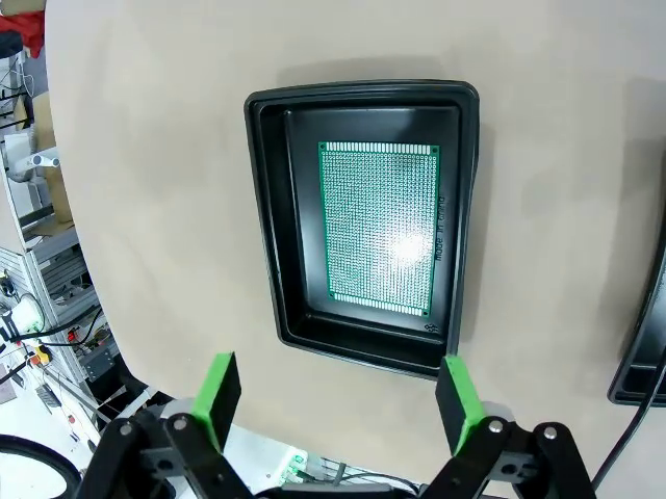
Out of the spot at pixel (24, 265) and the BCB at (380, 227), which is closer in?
BCB at (380, 227)
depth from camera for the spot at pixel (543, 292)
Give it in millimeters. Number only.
215
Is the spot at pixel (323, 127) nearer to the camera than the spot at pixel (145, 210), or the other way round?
spot at pixel (323, 127)
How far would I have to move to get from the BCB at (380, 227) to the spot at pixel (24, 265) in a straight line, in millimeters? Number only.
1398
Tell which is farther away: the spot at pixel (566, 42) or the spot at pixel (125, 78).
spot at pixel (125, 78)
